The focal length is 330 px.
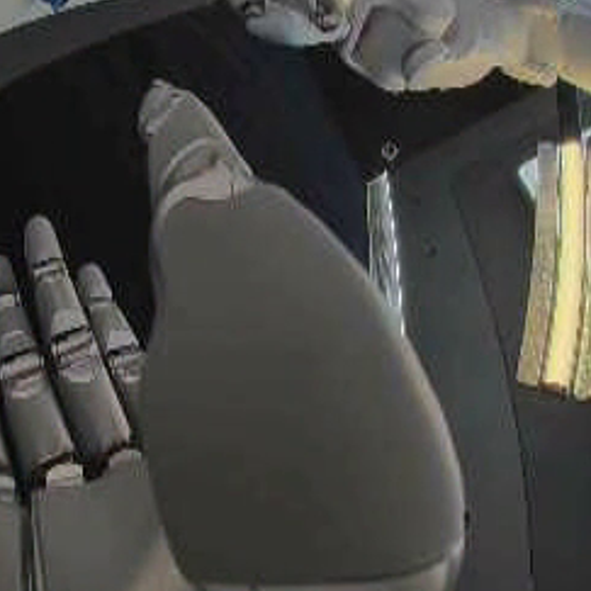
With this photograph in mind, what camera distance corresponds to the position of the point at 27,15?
0.488ft

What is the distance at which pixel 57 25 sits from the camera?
0.206 metres

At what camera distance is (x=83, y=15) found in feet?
0.752

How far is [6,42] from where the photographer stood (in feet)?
0.518
